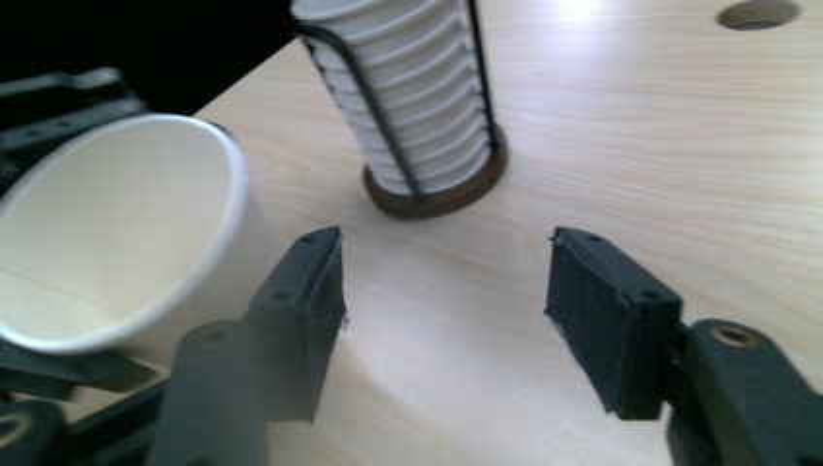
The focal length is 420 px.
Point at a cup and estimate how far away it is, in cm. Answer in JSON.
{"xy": [144, 247], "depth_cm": 17.4}
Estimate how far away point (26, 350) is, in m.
0.125
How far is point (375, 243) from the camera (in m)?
0.278
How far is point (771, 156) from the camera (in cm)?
22.7
